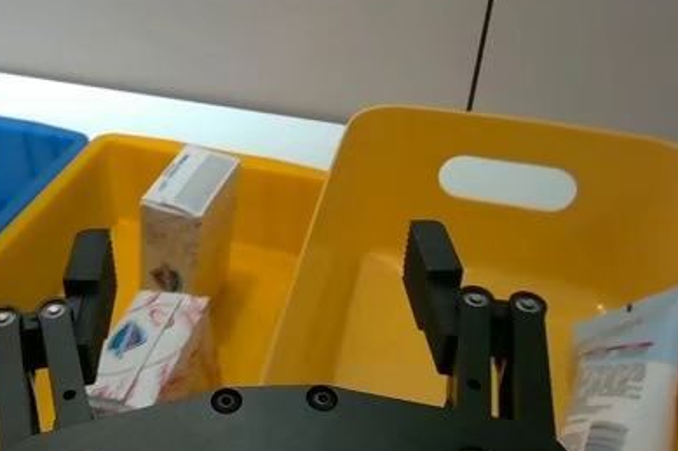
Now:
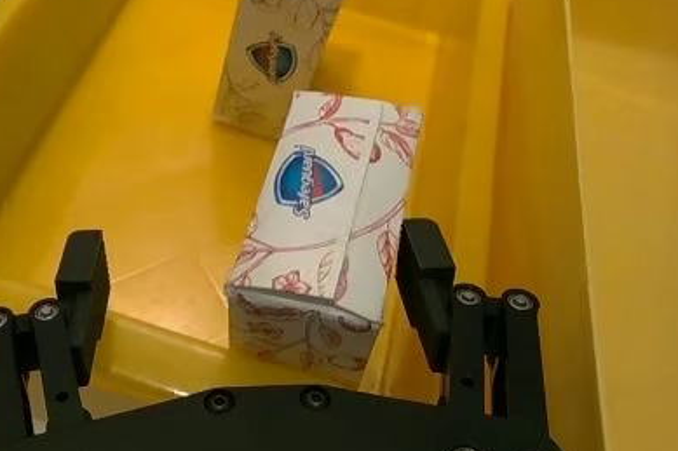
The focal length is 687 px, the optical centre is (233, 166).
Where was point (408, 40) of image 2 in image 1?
[298, 267]
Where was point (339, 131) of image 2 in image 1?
[153, 311]
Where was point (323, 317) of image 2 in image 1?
[120, 412]
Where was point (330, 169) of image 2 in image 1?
[141, 332]
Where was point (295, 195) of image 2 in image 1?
[118, 346]
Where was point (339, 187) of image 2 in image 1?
[144, 341]
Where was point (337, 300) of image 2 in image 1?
[126, 400]
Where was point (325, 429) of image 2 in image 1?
on the gripper
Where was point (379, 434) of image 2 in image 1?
on the gripper
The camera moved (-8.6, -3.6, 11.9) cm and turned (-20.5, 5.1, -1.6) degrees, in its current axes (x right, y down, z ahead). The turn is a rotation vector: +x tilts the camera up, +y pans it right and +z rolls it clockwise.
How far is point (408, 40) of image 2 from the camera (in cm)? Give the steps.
Match in image 1: (298, 267)
Lens distortion: small
Corrected for the turn = (298, 267) rotated by (20.5, -5.1, 1.6) degrees = (237, 19)
Parallax in x = 237 - 408 = -171 px
Pixels from centre = 237 - 233 = 4 px
Depth = (focal length · move right - pixels from centre · move ahead) / parallax = (687 · (-8.6) - 4 · 11.9) / (-171) = (-5908.2 - 47.6) / (-171) = -5955.8 / (-171) = 34.8 cm
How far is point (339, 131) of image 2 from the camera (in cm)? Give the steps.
Match in image 1: (153, 311)
Lens distortion: small
Corrected for the turn = (153, 311) rotated by (20.5, -5.1, 1.6) degrees = (90, 59)
Parallax in x = 90 - 339 = -249 px
Pixels from centre = 90 - 233 = -143 px
Depth = (focal length · move right - pixels from centre · move ahead) / parallax = (687 · (-8.6) - (-143) · 11.9) / (-249) = (-5908.2 - (-1701.7)) / (-249) = -4206.5 / (-249) = 16.9 cm
